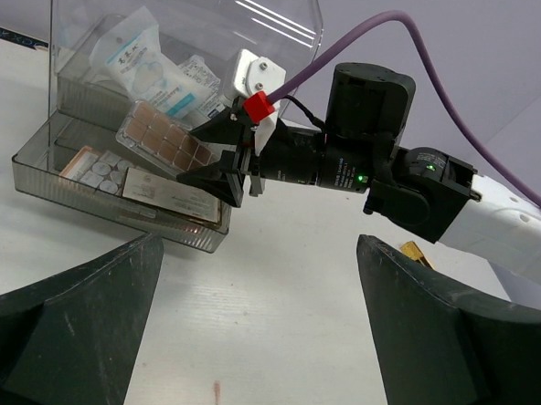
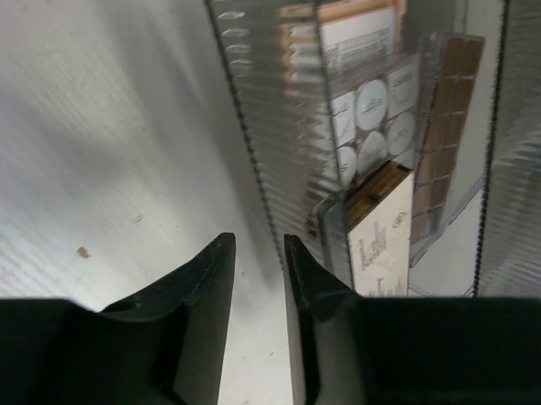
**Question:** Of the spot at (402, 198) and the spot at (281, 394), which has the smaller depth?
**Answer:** the spot at (402, 198)

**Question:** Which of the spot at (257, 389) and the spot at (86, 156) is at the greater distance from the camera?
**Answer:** the spot at (257, 389)

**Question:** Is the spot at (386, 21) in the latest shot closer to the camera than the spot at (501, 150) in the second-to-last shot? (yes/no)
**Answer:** yes

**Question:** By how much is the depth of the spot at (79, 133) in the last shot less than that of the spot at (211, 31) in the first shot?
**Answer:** 301 mm

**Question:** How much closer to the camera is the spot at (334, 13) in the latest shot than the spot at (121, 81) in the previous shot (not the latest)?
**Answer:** 303 mm

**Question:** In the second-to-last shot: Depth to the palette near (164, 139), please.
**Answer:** 393 mm

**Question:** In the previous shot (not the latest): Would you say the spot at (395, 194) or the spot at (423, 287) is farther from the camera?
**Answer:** the spot at (395, 194)

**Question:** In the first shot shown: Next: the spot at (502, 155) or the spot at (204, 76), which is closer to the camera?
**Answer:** the spot at (204, 76)

